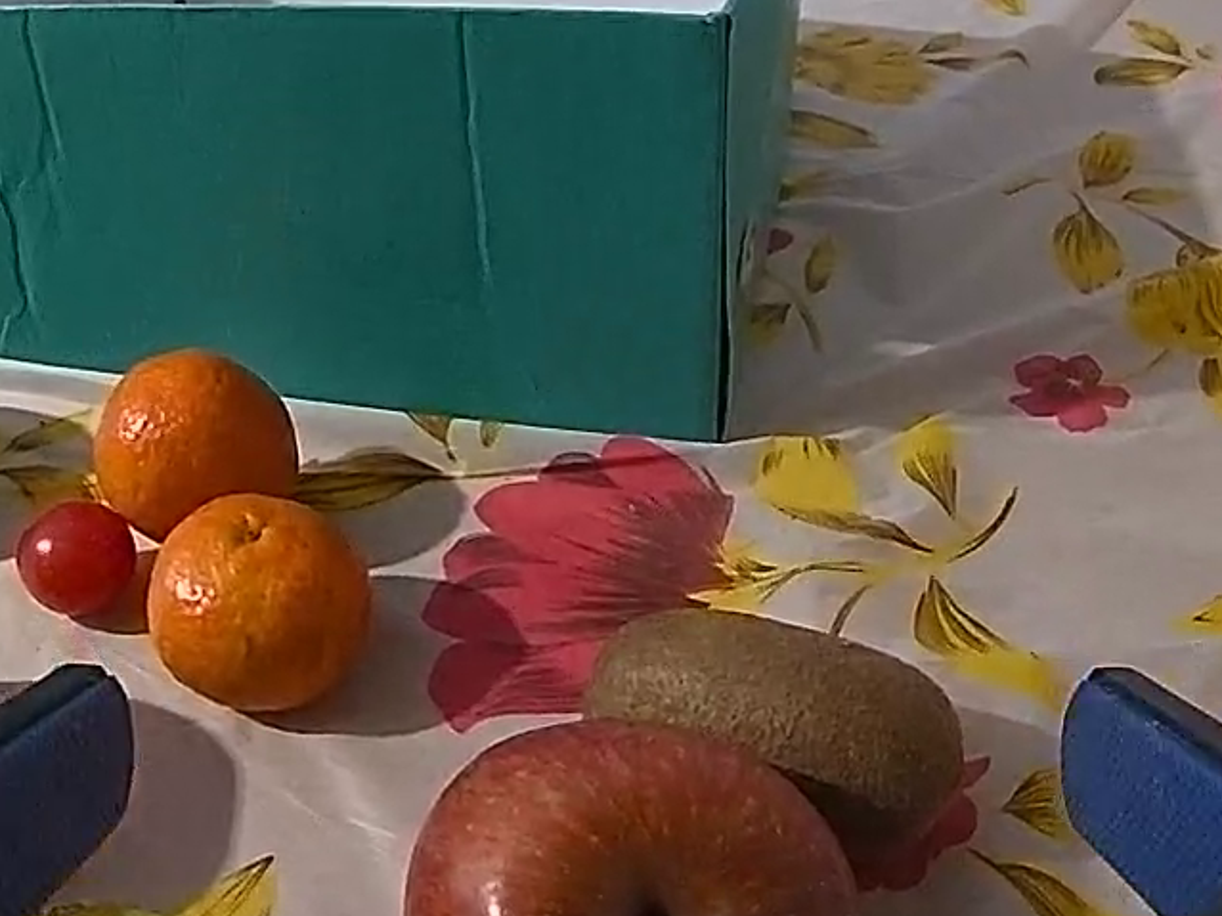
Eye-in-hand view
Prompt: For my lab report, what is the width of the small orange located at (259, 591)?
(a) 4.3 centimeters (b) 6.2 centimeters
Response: (a)

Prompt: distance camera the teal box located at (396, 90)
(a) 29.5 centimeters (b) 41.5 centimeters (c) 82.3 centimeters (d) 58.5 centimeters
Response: (a)

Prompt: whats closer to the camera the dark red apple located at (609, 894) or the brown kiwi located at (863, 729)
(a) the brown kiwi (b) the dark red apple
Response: (b)

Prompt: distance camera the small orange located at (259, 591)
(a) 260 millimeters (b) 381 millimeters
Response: (a)

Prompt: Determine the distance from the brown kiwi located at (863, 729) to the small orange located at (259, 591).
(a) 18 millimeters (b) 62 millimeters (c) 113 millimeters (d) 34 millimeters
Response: (c)

